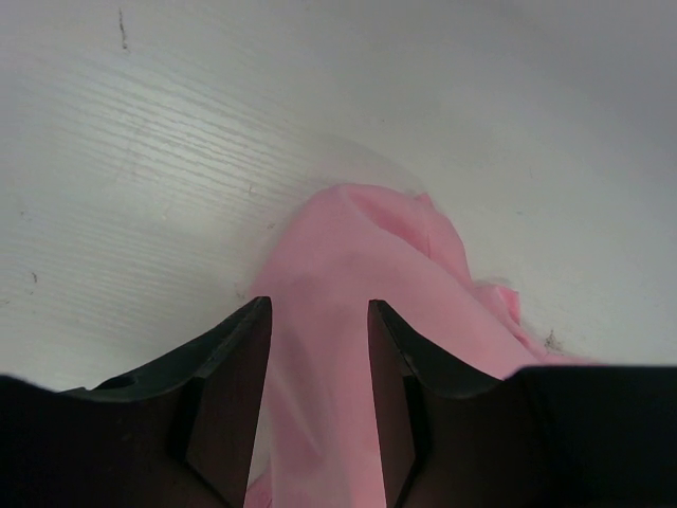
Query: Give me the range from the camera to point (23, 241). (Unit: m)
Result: 0.176 metres or so.
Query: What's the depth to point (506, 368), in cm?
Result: Estimated at 24.6 centimetres.
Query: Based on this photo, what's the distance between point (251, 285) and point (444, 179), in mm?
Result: My estimate is 123 millimetres.
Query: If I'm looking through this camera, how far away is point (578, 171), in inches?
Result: Depth: 10.4 inches.
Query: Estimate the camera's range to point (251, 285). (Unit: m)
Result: That's 0.204 metres.
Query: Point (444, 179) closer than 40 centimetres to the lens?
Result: Yes.
